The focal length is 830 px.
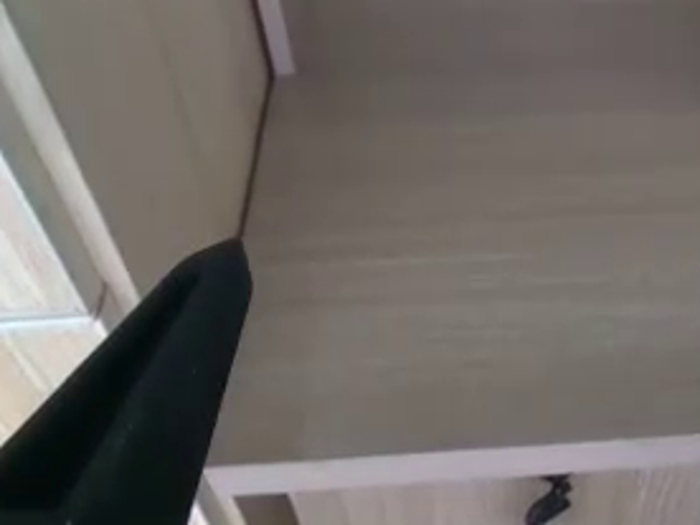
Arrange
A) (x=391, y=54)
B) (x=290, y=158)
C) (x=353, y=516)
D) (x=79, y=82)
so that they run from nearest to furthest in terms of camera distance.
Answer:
(x=79, y=82) → (x=353, y=516) → (x=290, y=158) → (x=391, y=54)

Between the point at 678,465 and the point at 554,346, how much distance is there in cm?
9.1

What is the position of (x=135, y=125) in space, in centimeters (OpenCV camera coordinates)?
(-8.8, -5.7, 37.5)

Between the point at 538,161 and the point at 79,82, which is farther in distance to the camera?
the point at 538,161

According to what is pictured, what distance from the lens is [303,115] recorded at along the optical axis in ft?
1.979

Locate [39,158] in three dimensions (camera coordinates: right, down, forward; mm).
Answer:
(-106, -36, 317)

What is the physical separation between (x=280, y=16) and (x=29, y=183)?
338 mm

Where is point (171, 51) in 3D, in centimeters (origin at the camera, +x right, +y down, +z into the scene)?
(-8.2, -9.9, 42.3)

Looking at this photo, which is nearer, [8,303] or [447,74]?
[8,303]

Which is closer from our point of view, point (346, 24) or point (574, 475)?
point (574, 475)

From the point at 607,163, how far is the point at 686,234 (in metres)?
0.078

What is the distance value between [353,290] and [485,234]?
0.288 ft

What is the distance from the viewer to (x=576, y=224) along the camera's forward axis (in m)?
0.505

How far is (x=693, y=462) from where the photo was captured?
1.374 feet

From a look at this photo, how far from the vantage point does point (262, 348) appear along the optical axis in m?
0.473

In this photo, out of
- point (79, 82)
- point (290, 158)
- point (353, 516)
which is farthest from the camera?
point (290, 158)

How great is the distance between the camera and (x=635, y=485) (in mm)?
453

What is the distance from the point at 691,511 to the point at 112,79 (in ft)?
1.296

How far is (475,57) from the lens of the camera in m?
0.631

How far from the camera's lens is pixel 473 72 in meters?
0.619

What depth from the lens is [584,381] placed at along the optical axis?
16.89 inches

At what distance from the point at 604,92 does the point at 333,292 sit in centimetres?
25.5

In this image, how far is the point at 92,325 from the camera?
14.52 inches
